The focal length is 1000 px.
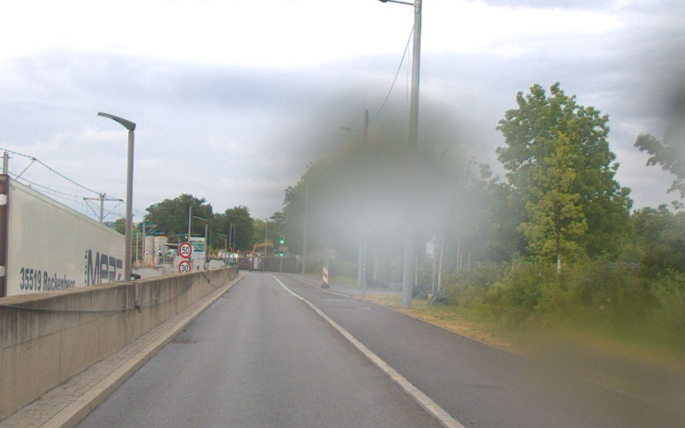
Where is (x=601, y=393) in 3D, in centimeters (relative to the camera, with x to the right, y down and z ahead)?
(300, 199, 1171)

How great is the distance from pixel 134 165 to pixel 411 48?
1858 cm

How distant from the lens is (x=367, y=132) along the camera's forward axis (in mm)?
66043

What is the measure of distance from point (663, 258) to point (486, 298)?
11339 mm

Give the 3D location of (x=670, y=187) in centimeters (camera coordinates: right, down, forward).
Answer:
(882, -65, 2758)

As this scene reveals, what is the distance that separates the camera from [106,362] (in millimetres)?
13263

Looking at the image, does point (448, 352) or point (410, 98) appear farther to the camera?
point (410, 98)

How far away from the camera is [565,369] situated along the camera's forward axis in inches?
562

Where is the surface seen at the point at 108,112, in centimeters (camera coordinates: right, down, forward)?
(-408, -168, 1727)

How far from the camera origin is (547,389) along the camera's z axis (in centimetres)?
1209

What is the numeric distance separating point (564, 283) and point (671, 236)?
8.66 feet

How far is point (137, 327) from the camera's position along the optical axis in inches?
682

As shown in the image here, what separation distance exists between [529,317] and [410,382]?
11864 mm

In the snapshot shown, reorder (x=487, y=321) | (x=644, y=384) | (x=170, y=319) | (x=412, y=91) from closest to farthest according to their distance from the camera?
(x=644, y=384) → (x=170, y=319) → (x=487, y=321) → (x=412, y=91)

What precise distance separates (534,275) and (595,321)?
3.04 meters

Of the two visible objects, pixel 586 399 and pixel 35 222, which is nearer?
pixel 586 399

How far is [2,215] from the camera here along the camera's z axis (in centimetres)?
1465

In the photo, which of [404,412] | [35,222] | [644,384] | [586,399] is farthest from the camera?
[35,222]

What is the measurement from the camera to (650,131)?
22.0 metres

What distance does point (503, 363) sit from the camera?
15.1 meters

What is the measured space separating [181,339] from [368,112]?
157 ft

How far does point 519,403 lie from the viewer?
10832 millimetres

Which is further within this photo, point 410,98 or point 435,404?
point 410,98
